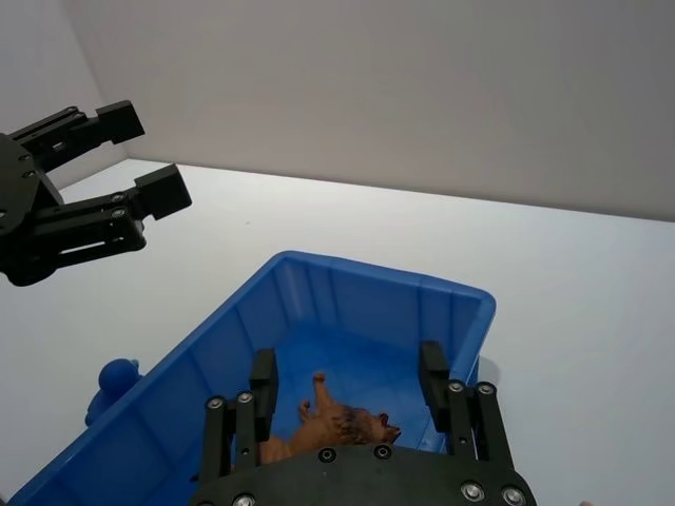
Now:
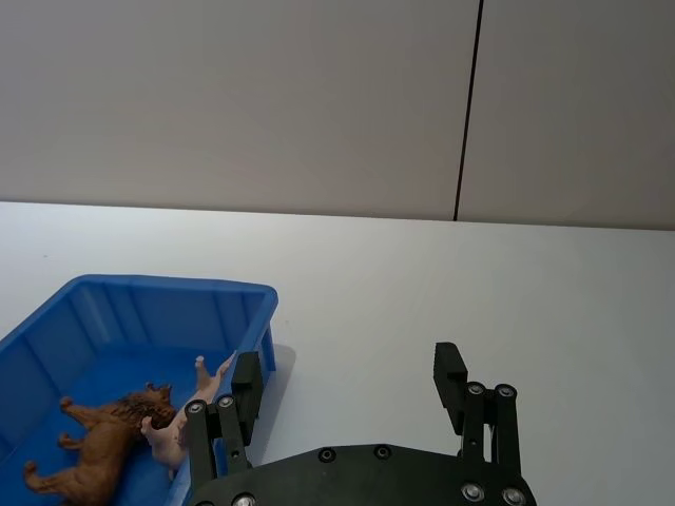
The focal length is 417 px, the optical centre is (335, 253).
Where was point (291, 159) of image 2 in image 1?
[500, 138]
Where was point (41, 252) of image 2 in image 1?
[244, 218]
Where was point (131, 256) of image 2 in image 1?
[321, 231]
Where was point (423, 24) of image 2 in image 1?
out of view
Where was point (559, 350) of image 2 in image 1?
out of view
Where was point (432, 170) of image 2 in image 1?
out of view
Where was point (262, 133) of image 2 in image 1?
[469, 107]
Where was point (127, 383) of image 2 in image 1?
[317, 365]
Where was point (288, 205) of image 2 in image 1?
[487, 190]
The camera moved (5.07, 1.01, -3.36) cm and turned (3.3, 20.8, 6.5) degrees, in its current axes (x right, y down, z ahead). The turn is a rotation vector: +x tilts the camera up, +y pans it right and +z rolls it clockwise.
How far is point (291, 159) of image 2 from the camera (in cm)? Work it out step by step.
In image 1: (500, 138)
Lens distortion: small
Corrected for the turn = (500, 138) rotated by (-3.3, -20.8, -6.5) degrees = (329, 162)
Disparity in x = 329 - 291 = 38 px
Pixels from centre = 329 - 335 = -6 px
Depth = (focal length × move right - pixels from centre × move ahead) / disparity = (417 × 5.07 - (-6) × (-3.36)) / 38 = (2114.19 - 20.16) / 38 = 2094.03 / 38 = 55.1 cm
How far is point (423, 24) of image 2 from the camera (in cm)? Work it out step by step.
In image 1: out of view, so can't triangulate
Estimated depth ≈ 43.5 cm
